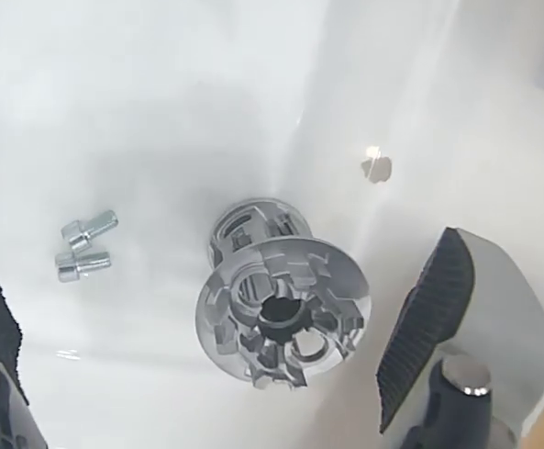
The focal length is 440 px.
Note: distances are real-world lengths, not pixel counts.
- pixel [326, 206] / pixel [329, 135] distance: 3.2 cm
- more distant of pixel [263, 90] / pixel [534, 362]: pixel [263, 90]
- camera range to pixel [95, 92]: 16.6 cm
